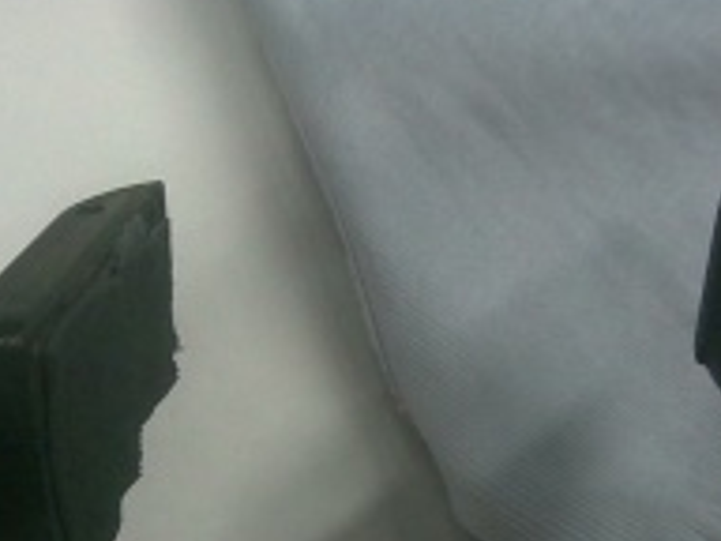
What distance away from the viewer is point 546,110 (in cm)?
16.8

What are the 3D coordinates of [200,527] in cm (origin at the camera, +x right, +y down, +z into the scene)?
(-2.5, 4.1, 13.2)

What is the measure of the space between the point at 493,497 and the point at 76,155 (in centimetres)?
10.3

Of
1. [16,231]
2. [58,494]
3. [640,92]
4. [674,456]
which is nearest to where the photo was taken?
[58,494]

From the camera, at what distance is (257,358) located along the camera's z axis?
0.147 metres

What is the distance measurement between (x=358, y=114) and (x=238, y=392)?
5.8 cm

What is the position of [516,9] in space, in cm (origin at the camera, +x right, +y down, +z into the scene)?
(3.4, -5.7, 17.4)

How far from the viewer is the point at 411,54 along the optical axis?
166 millimetres

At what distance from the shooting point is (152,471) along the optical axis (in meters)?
0.136

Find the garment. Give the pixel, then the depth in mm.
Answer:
(617, 140), 170 mm

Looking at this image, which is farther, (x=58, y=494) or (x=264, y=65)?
(x=264, y=65)

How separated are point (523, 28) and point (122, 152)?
0.088 m

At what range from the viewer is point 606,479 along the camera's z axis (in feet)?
0.408

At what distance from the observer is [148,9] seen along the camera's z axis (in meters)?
0.184

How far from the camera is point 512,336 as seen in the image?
13.9 cm

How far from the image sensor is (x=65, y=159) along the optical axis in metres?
0.161

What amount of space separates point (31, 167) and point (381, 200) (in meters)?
0.070

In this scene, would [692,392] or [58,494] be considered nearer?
[58,494]
